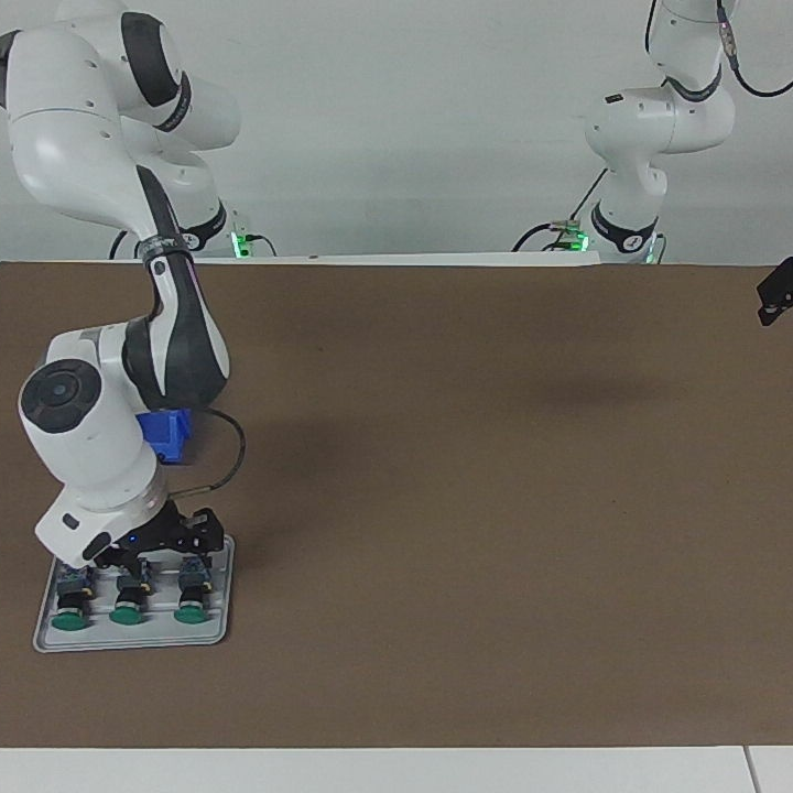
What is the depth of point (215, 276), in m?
1.22
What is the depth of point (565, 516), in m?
0.96
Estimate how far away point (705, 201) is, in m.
1.94
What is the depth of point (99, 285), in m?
1.20
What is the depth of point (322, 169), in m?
1.80
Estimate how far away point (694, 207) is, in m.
1.95
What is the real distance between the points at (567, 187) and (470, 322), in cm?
91.0
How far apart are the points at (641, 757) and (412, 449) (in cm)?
48.6
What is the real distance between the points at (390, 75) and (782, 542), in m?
1.29
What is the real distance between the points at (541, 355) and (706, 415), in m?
0.27
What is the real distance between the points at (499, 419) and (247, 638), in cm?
47.9
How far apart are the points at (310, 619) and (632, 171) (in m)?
0.91
